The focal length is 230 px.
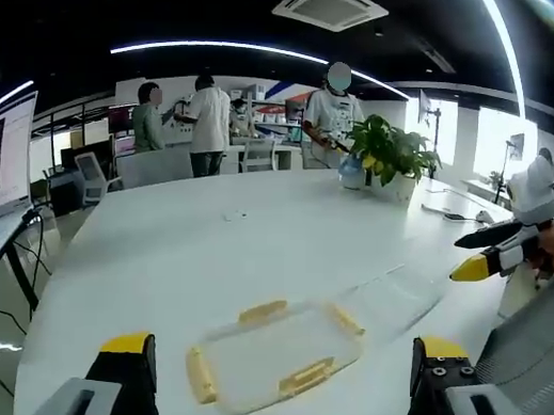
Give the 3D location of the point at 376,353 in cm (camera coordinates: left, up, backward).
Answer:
(-11.4, -16.5, -20.0)

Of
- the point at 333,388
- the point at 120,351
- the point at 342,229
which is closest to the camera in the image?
the point at 120,351

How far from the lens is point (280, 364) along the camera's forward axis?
7.69 inches

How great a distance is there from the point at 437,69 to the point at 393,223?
589.4 centimetres

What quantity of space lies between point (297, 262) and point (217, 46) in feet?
18.838

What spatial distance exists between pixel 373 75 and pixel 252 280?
263.82 inches

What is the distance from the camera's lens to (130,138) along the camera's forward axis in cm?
284.6

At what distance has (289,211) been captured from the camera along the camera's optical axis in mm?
646

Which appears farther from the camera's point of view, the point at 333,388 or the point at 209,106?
the point at 209,106

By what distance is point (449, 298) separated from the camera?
27.7 centimetres

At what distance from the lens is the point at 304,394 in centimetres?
15.9

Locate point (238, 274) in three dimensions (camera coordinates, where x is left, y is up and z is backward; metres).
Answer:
(0.063, -0.108, -0.353)

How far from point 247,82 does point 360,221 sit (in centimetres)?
654.3

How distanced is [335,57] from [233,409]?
624.4 cm

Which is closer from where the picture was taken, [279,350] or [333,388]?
[333,388]

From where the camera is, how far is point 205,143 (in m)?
2.299

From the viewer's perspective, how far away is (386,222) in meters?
0.600

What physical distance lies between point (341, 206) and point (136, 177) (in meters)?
1.228

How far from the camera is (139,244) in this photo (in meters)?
0.432

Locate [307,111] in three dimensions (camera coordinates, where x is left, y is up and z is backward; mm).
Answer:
(-238, 779, -1693)

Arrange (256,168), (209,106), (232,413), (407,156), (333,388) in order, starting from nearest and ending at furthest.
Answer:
(232,413), (333,388), (407,156), (209,106), (256,168)

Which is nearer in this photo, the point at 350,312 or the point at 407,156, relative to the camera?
the point at 350,312

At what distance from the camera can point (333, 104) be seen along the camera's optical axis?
161.3cm
